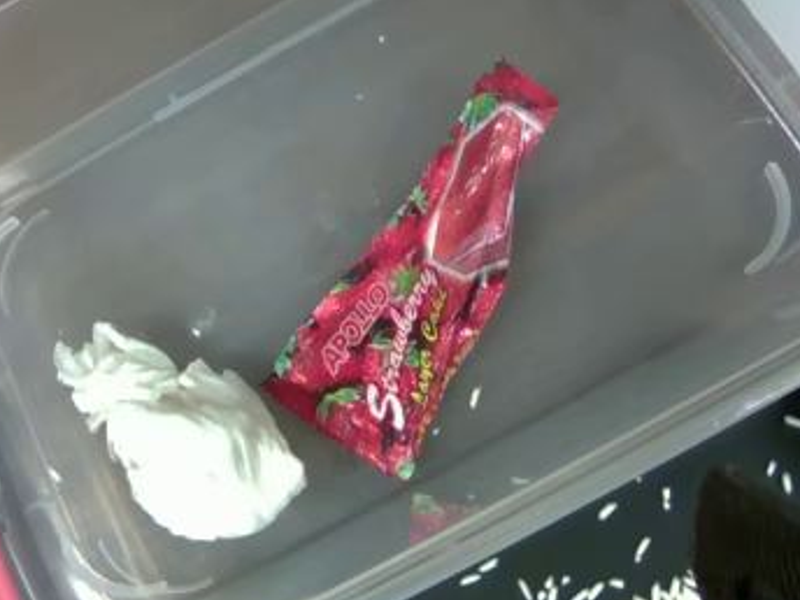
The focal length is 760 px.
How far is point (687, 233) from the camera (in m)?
0.250
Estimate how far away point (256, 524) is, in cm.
21.5
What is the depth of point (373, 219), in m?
0.267
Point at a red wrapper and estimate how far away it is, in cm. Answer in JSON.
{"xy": [373, 354], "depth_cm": 24.6}
